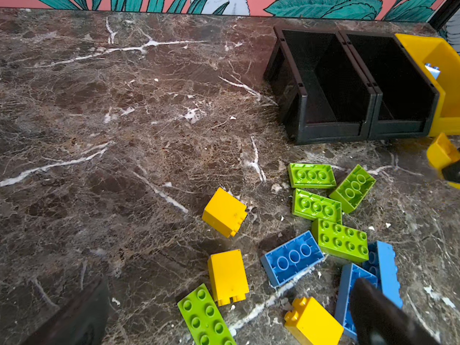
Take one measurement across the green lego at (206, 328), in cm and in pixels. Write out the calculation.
True size ≈ 3.1 cm
Edge pixels: (193, 336), (223, 320)
Size in pixels = sqrt((223 - 193)^2 + (336 - 320)^2) = 34 px
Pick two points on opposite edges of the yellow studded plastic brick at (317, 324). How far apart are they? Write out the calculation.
True size ≈ 3.8 cm
Edge pixels: (300, 342), (329, 313)
Size in pixels = sqrt((329 - 300)^2 + (342 - 313)^2) = 41 px
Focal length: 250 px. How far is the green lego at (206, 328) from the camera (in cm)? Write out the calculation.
Depth = focal length * true size / size in pixels = 250 * 3.1 / 34 = 22.8 cm
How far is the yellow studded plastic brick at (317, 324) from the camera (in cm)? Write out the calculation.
Depth = focal length * true size / size in pixels = 250 * 3.8 / 41 = 23.2 cm
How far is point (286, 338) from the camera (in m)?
0.254
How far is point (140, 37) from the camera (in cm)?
44.1
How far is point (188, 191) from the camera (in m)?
0.314
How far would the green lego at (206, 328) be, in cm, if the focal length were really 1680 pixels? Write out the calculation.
Depth = focal length * true size / size in pixels = 1680 * 3.1 / 34 = 153.2 cm
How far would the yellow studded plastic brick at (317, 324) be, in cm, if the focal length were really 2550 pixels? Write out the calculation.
Depth = focal length * true size / size in pixels = 2550 * 3.8 / 41 = 236.3 cm
